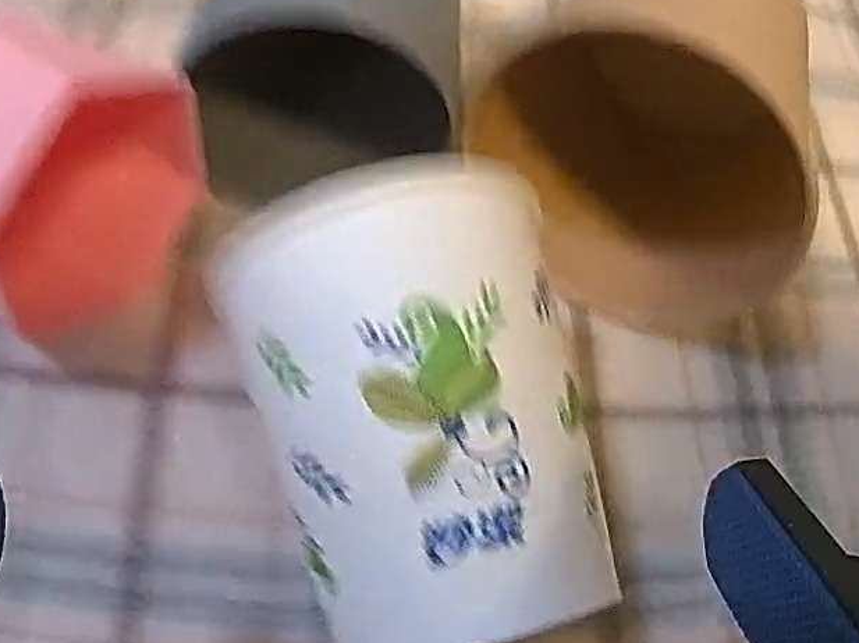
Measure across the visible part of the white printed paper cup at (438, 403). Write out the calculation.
True size ≈ 5.4 cm
Opposite edges: (276, 449), (570, 367)
Apparent size = sqrt((570 - 276)^2 + (449 - 367)^2) = 305 px
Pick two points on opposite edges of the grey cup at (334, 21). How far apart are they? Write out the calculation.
True size ≈ 6.4 cm
Opposite edges: (193, 23), (459, 20)
Apparent size = sqrt((459 - 193)^2 + (23 - 20)^2) = 266 px
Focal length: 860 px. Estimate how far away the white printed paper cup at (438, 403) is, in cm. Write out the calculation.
Distance = focal length * true size / apparent size = 860 * 5.4 / 305 = 15.2 cm
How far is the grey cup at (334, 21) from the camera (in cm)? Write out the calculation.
Distance = focal length * true size / apparent size = 860 * 6.4 / 266 = 20.7 cm
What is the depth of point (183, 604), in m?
0.17
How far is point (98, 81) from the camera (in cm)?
16.8
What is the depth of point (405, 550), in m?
0.14
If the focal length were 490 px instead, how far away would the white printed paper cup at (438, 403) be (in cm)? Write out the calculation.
Distance = focal length * true size / apparent size = 490 * 5.4 / 305 = 8.7 cm
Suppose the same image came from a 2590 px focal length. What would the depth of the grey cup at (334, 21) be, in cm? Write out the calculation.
Distance = focal length * true size / apparent size = 2590 * 6.4 / 266 = 62.3 cm
